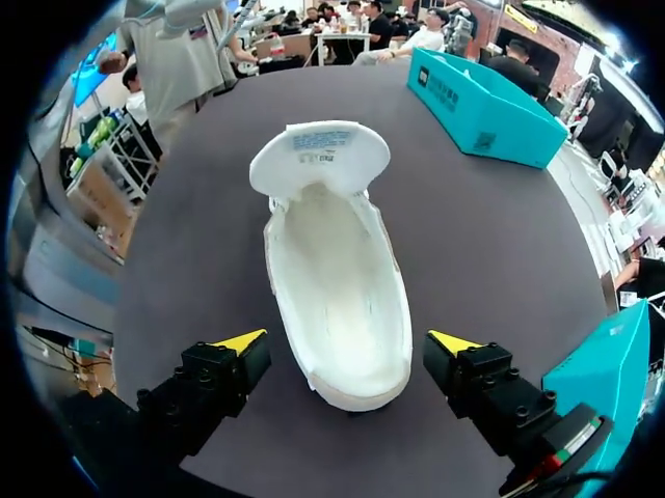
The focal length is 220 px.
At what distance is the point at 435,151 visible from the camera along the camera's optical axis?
34.1 centimetres

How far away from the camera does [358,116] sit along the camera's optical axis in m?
0.39

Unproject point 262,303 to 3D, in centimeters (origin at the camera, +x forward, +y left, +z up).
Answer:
(22.2, 9.3, -5.3)

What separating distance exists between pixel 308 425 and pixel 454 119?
1.774 feet

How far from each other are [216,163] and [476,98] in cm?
47.7

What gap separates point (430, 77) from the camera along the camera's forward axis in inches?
14.32

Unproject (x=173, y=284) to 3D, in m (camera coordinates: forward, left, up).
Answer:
(0.224, 0.235, -0.040)

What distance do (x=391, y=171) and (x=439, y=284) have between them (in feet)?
0.60

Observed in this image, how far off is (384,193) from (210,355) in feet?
0.91

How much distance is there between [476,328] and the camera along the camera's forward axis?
213mm

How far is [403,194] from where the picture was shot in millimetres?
291

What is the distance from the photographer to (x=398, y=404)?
181 mm

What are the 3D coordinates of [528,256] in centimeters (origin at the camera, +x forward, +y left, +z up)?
(25.5, -28.2, -0.2)

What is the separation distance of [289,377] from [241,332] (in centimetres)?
7.0

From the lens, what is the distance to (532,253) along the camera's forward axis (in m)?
0.26

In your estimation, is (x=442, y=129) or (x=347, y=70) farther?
(x=347, y=70)

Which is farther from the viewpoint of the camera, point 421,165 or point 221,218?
point 421,165

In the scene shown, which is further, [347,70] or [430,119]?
[347,70]

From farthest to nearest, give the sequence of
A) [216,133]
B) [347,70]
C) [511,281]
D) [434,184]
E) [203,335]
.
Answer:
1. [347,70]
2. [216,133]
3. [434,184]
4. [511,281]
5. [203,335]

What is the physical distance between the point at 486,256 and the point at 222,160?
0.46m

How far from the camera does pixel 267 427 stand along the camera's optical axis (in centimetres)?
16.3

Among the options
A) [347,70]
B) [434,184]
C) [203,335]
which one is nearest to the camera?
[203,335]

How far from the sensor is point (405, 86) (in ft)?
1.61
